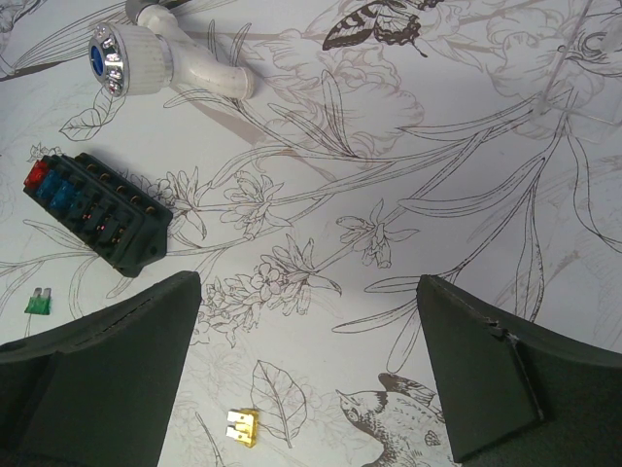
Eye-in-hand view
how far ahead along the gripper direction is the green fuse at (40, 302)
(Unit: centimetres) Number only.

5.8

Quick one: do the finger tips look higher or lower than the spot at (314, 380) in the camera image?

higher

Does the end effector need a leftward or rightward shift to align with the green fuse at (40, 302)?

left

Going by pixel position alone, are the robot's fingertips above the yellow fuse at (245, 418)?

yes

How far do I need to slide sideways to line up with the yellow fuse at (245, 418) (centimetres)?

left by 3.5

